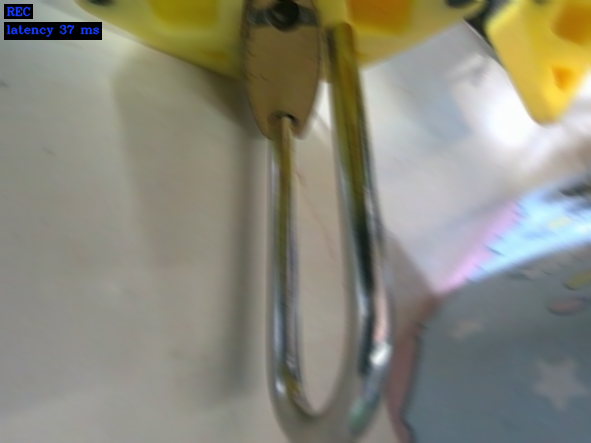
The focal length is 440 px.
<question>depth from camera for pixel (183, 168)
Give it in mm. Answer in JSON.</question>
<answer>{"value_mm": 68}</answer>
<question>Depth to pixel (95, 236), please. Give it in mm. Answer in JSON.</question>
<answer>{"value_mm": 52}</answer>
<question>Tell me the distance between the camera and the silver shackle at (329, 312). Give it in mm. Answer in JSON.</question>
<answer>{"value_mm": 78}</answer>
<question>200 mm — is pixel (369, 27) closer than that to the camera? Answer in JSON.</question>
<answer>{"value": true}</answer>
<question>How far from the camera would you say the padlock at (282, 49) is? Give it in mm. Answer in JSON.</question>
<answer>{"value_mm": 71}</answer>
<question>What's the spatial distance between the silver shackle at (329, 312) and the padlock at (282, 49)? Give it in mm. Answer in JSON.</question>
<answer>{"value_mm": 46}</answer>
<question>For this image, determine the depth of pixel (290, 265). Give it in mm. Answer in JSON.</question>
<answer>{"value_mm": 67}</answer>
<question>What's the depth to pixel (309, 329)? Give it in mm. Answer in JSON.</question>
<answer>{"value_mm": 73}</answer>
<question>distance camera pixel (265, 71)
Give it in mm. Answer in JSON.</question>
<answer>{"value_mm": 74}</answer>
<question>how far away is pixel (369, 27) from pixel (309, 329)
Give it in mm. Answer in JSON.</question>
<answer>{"value_mm": 51}</answer>
